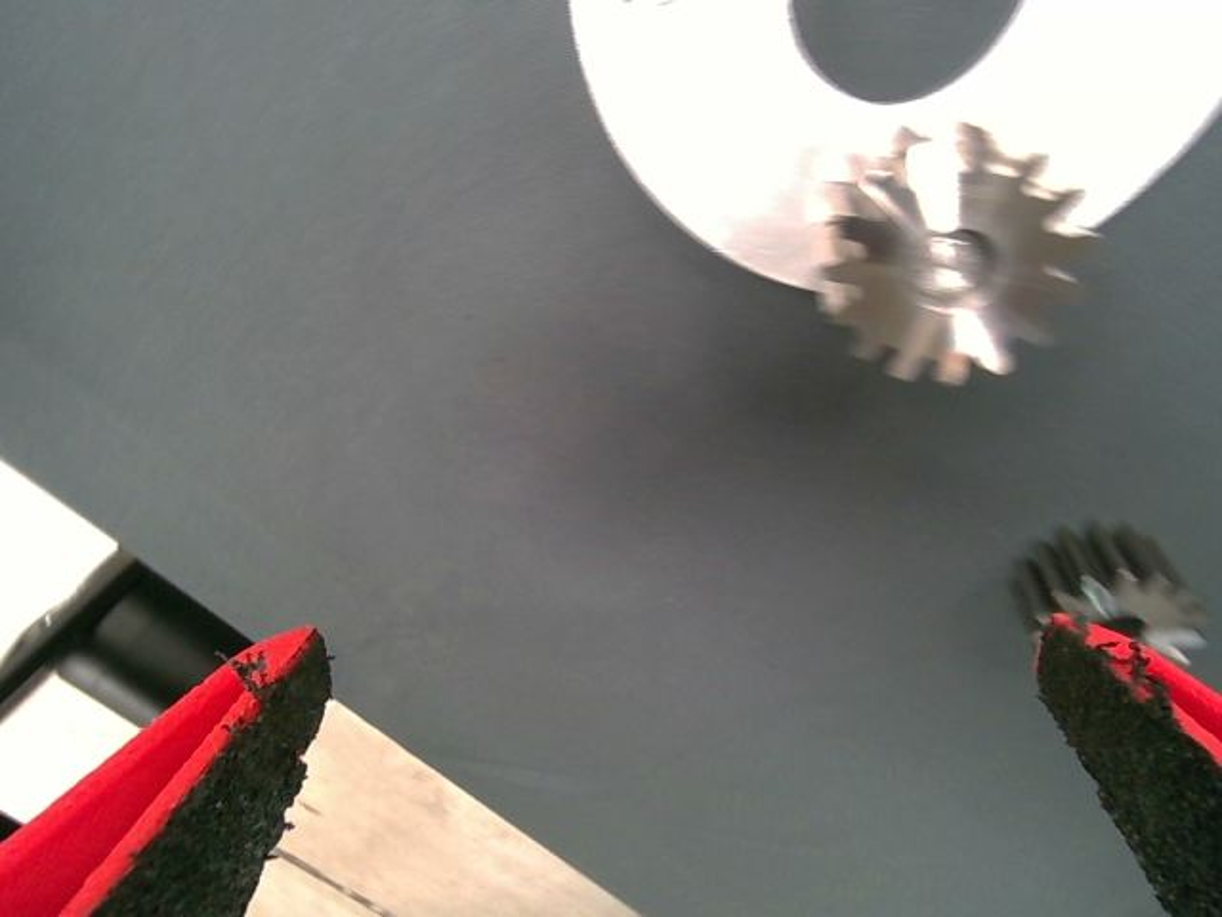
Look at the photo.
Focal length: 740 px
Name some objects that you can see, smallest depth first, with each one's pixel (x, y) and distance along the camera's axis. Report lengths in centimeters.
- silver metal gear: [942, 256], 13.6 cm
- white ring disc: [718, 109], 15.7 cm
- silver metal gear: [1121, 577], 19.7 cm

